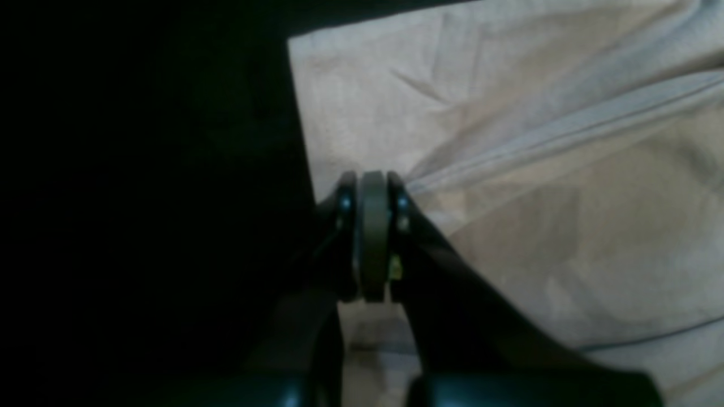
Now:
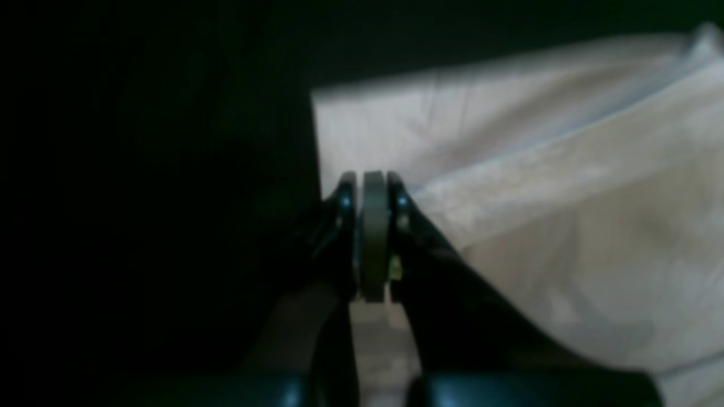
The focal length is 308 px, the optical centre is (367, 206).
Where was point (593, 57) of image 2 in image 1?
out of view
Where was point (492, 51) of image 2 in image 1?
out of view
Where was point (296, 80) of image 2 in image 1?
out of view
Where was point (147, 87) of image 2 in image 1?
out of view
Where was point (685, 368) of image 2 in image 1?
[720, 322]
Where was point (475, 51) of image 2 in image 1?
out of view
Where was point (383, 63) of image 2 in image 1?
out of view
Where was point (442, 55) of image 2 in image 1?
out of view
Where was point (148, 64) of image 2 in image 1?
out of view
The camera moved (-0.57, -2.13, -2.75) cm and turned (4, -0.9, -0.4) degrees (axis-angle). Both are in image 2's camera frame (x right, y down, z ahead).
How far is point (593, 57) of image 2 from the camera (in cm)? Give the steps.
In image 1: out of view, so can't triangulate
Estimated depth ≈ 13.9 cm
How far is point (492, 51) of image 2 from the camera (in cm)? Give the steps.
In image 1: out of view, so can't triangulate
Estimated depth ≈ 14.5 cm
